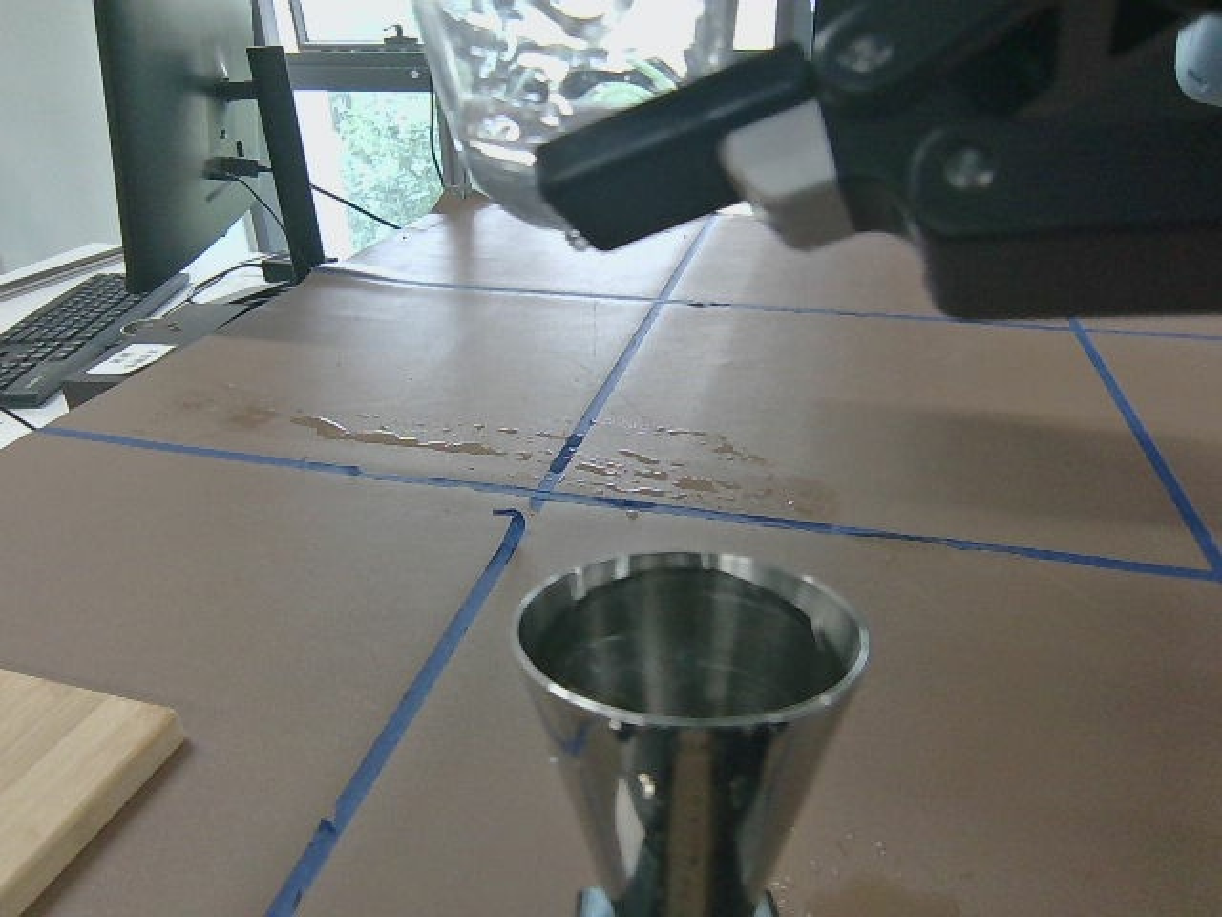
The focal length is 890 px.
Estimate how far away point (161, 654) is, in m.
0.444
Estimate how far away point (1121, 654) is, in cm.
43.5
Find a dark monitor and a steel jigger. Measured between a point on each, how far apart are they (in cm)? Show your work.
Dark monitor: pixel (180, 86), depth ~ 89.2 cm
Steel jigger: pixel (694, 677), depth ~ 13.9 cm
Offset in the image plane ~ 60.9 cm
Depth offset = 89.2 - 13.9 = 75.3 cm
Total distance = sqrt(offset in the image plane**2 + depth offset**2) = sqrt(60.9**2 + 75.3**2) = 96.8 cm
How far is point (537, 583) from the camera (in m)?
0.494
